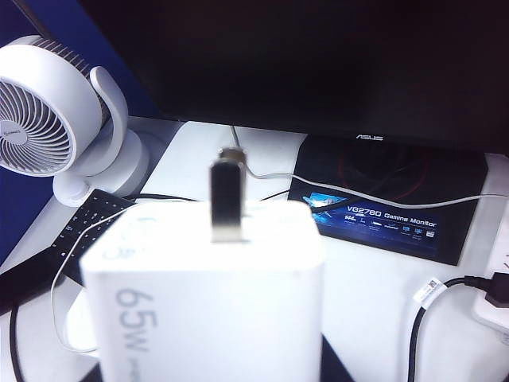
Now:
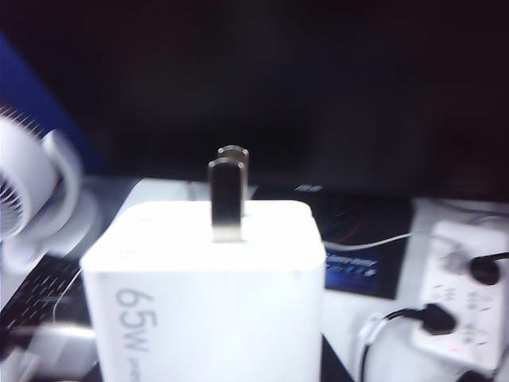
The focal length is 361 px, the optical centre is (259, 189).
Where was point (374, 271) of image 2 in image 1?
[435, 233]
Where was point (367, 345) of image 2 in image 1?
[423, 310]
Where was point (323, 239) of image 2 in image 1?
[375, 197]
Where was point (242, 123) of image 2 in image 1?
[304, 57]
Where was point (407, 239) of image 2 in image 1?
[478, 200]
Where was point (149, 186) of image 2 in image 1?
[194, 129]
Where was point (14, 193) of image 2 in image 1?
[62, 128]
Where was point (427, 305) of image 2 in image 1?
[494, 274]
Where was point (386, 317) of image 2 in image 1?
[444, 284]
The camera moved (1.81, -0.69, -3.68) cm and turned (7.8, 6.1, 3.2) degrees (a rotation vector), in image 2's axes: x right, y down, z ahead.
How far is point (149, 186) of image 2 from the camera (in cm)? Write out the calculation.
In image 1: (194, 129)
Lens distortion: small
Corrected for the turn = (194, 129) rotated by (-7.8, -6.1, -3.2) degrees = (153, 183)
Disparity in x = 153 - 149 = 4 px, too small to triangulate
Depth by eye ≈ 75.6 cm
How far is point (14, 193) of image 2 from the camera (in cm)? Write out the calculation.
In image 1: (62, 128)
Lens distortion: small
Corrected for the turn = (62, 128) rotated by (-7.8, -6.1, -3.2) degrees = (10, 188)
Disparity in y = 188 - 193 = -5 px, too small to triangulate
Depth by eye ≈ 58.0 cm
